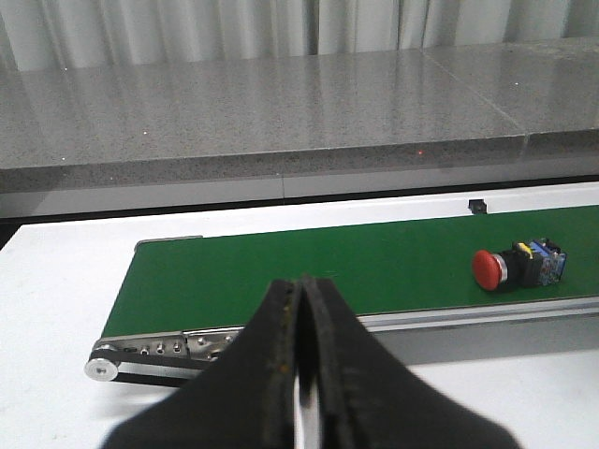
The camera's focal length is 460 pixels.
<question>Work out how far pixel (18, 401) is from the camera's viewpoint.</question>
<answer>442 millimeters</answer>
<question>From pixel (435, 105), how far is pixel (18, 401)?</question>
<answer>739 millimeters</answer>
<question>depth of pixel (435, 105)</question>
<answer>827 millimeters</answer>
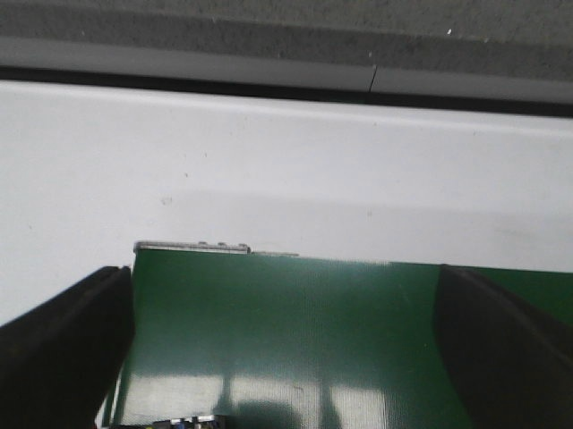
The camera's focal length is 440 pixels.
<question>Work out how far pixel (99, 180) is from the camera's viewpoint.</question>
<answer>392 millimeters</answer>
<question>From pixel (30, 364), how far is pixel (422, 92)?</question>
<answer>420 millimeters</answer>
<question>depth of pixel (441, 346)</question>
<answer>98 millimeters</answer>
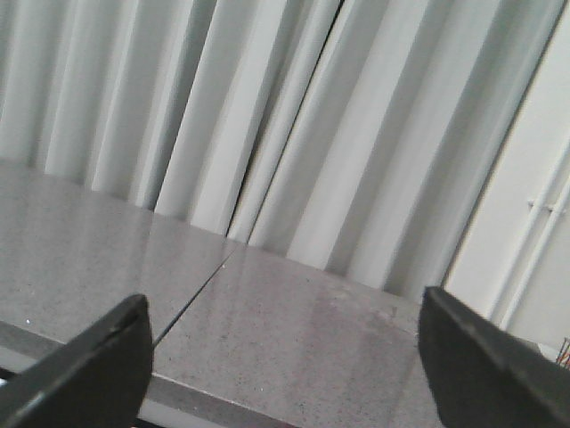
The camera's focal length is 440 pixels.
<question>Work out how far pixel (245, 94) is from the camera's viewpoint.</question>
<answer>1130 millimeters</answer>
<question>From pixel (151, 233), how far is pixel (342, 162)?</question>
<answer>520 millimeters</answer>
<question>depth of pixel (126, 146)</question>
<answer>1233 millimeters</answer>
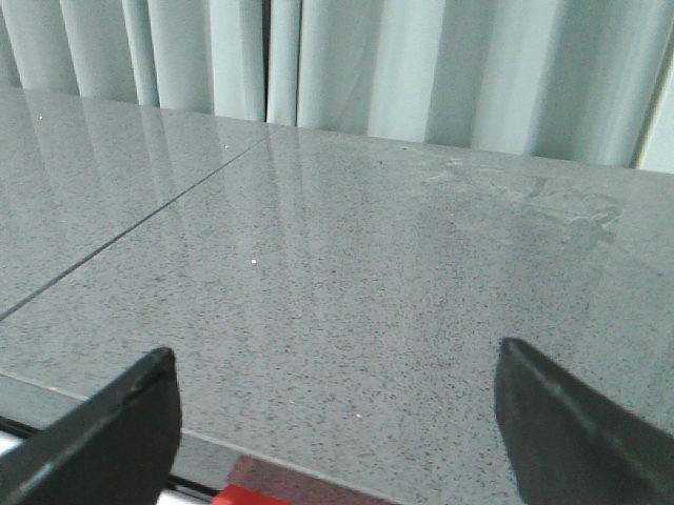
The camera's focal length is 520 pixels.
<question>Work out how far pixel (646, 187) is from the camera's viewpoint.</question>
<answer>720 millimeters</answer>
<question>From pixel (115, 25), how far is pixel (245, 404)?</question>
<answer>866 millimeters</answer>
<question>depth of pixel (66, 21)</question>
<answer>974 millimeters</answer>
